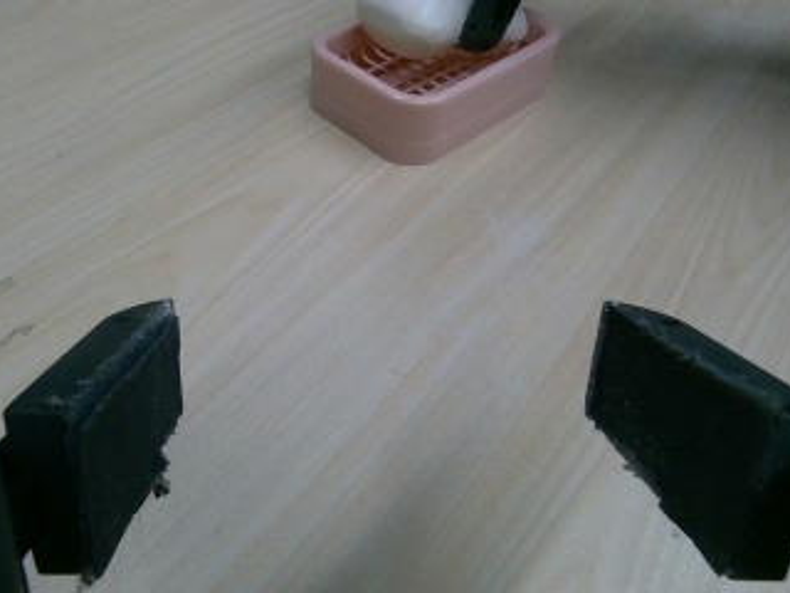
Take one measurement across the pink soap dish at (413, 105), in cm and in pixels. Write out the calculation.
Physical span ~ 13.0 cm
Edges: (311, 99), (545, 82)
Span in the image = sqrt((545 - 311)**2 + (99 - 82)**2) = 235 px
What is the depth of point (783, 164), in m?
0.275
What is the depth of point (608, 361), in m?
0.091
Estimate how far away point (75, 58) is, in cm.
32.3
